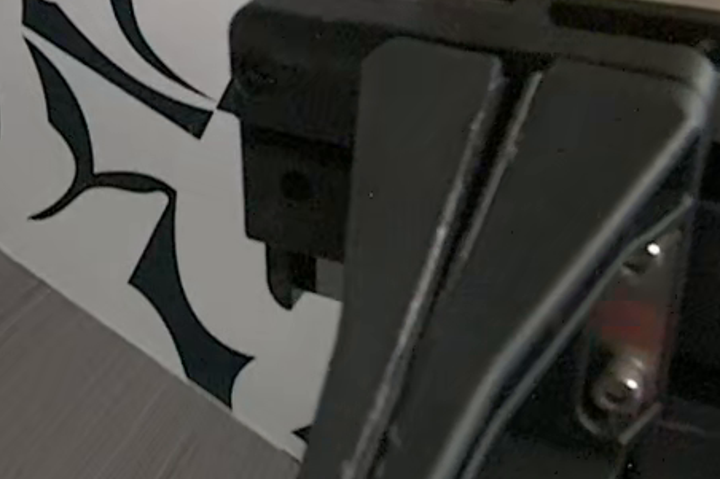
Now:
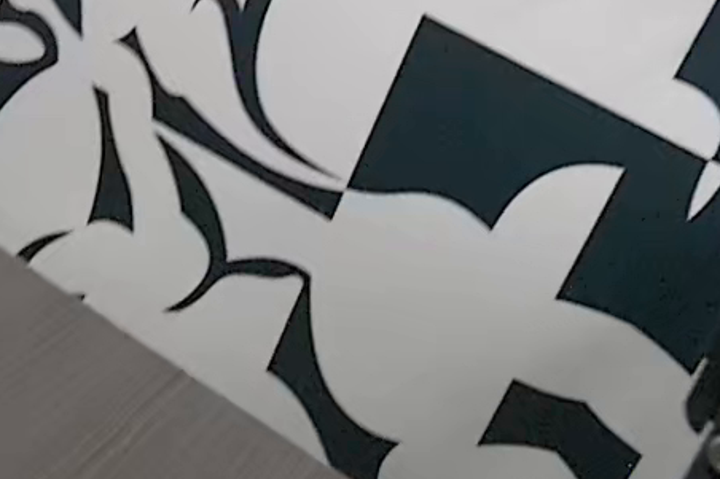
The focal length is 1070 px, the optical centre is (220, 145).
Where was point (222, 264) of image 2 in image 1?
[88, 176]
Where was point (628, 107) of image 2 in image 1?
hidden
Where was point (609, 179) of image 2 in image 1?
hidden
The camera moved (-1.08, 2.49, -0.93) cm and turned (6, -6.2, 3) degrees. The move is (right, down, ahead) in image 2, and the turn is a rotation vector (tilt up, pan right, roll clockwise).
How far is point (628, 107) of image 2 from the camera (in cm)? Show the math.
In image 1: hidden, so can't triangulate
Depth: about 70.6 cm
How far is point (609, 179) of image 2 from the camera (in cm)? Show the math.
In image 1: hidden, so can't triangulate
Depth: about 71.8 cm
